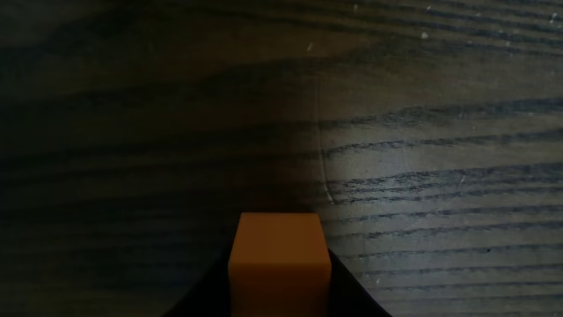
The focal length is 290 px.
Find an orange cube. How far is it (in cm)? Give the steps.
Pixel: (278, 261)
Edge pixels: (229, 265), (330, 265)
Size in pixels = 330 − 229 = 101 px
Real size ≈ 2.6 cm
Depth = focal length × real size / size in pixels = 290 × 2.6 / 101 = 7.5 cm
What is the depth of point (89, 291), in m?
0.102
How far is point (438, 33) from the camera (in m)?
0.081
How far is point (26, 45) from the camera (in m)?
0.078
